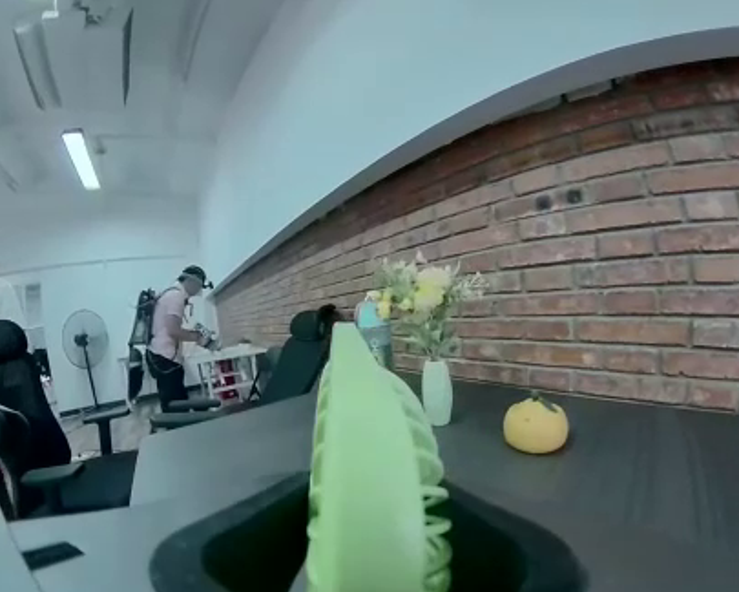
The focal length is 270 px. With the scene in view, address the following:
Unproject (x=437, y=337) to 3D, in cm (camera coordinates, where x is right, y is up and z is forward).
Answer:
(12.5, -7.4, 49.9)

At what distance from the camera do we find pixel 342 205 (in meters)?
1.22

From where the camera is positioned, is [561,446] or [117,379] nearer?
[561,446]

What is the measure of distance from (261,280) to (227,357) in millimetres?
645

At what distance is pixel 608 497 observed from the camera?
0.21 m

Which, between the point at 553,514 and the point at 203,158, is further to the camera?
the point at 203,158

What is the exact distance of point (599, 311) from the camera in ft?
1.63

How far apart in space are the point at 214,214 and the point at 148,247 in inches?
63.25

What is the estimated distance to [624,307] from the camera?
0.46 metres

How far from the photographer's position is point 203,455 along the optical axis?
41.7cm

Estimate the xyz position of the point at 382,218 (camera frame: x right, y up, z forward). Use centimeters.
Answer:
(4.6, 28.7, 102.1)

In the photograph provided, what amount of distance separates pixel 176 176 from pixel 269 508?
4.63m

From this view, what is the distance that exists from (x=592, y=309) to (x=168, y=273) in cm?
466.0

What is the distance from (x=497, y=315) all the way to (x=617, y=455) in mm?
451

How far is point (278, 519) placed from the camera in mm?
65

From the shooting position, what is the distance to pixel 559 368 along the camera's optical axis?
22.04 inches

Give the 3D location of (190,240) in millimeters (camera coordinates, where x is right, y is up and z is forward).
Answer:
(-2717, 925, 3870)

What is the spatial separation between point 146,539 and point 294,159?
1.43 m

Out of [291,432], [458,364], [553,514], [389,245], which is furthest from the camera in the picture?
[389,245]

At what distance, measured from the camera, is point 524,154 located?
2.019ft

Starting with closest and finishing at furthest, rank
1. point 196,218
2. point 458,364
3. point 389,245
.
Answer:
point 458,364 → point 389,245 → point 196,218

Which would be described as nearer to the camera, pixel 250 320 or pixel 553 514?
pixel 553 514

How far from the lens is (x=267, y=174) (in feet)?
5.11
